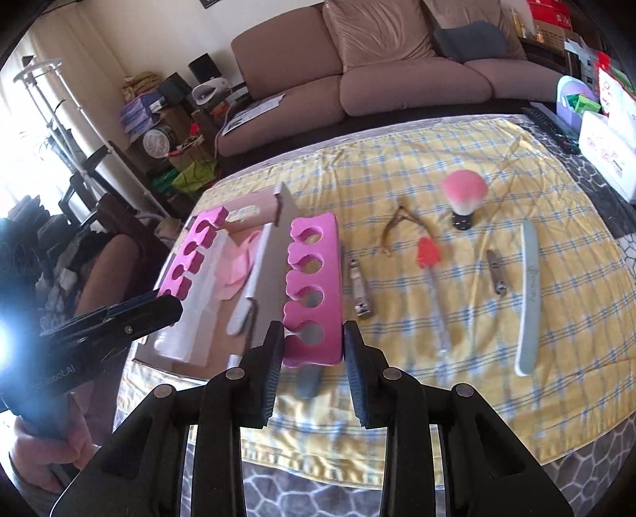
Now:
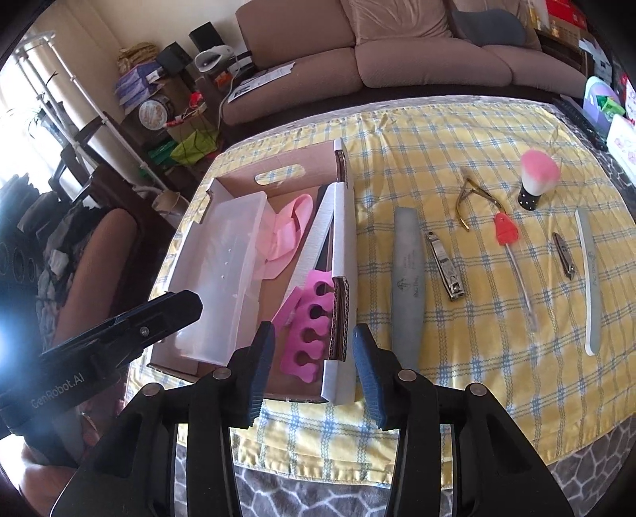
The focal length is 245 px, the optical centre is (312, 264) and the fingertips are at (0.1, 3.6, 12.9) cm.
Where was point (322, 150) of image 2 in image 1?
[269, 194]
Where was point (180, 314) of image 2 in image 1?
[160, 316]
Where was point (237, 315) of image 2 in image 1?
[196, 326]
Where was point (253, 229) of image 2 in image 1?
[214, 260]
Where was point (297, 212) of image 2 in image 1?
[250, 246]
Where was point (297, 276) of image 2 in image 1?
[242, 298]
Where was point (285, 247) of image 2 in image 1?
[238, 274]
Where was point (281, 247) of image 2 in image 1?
[235, 275]
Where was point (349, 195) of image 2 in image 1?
[281, 231]
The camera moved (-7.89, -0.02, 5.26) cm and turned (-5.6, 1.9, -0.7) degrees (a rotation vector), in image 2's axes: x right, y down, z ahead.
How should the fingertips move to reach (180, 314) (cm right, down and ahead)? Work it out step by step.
Same point in image 1: (160, 316)
Lens distortion: too large to triangulate
Depth ≈ 11.5 cm
Right of the camera ≈ -7.0 cm
Down from the camera ≈ 2.7 cm
Offset = (right, down, depth) - fingertips = (-7.0, 2.7, 11.5) - (0.1, 3.6, 12.9) = (-7.1, -0.9, -1.4) cm
Would closing now pinch that exact spot? no
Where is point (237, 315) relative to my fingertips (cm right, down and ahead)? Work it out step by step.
Same point in image 1: (196, 326)
Lens distortion: too large to triangulate
Depth ≈ 20.0 cm
Right of the camera ≈ -6.4 cm
Down from the camera ≈ 4.4 cm
Offset = (right, down, depth) - fingertips = (-6.4, 4.4, 20.0) - (0.1, 3.6, 12.9) = (-6.5, 0.8, 7.1) cm
Would closing now pinch that exact spot? no
